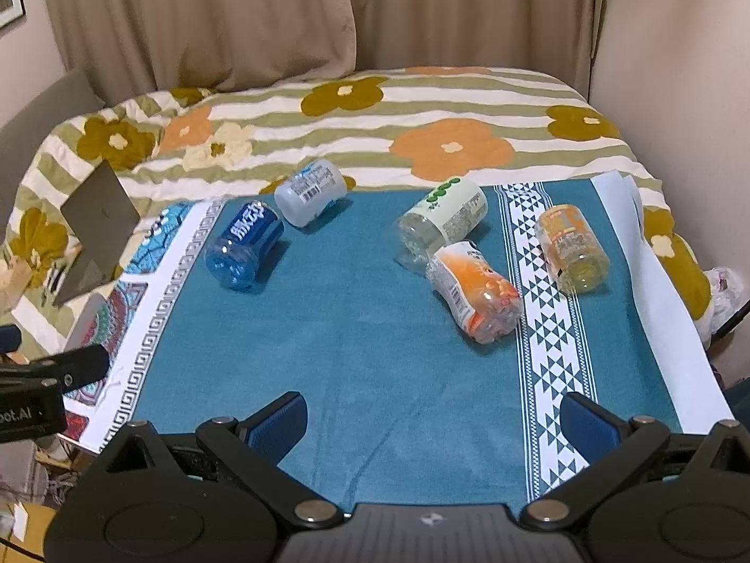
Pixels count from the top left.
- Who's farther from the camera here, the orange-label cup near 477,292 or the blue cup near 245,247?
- The blue cup.
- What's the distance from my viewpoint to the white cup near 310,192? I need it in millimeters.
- 439 millimeters.
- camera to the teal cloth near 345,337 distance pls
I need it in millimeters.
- 375 millimeters.
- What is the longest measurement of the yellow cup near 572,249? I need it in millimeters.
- 98 millimeters.
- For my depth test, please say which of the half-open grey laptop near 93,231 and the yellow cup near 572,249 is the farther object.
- The half-open grey laptop.
